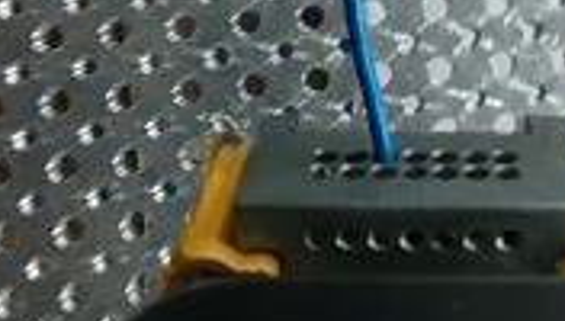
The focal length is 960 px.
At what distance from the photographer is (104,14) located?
30.6cm

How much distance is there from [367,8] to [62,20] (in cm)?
9.4

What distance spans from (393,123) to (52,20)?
0.360 feet

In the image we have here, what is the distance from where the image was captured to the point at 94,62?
30.9 centimetres

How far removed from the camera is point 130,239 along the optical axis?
0.313 m

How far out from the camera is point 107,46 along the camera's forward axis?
1.007ft

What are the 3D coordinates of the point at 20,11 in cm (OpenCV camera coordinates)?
(-8.0, -4.7, 31.1)

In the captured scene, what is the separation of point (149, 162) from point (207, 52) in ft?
0.127

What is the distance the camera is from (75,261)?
314 mm

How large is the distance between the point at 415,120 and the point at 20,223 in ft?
0.417

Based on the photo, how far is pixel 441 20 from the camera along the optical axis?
0.301 metres

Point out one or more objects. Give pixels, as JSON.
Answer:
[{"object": "connector", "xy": [399, 197]}]

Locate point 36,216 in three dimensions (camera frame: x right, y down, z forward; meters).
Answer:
(-0.075, 0.017, 0.313)

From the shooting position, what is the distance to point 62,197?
0.312 m

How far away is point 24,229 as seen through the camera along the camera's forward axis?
314mm
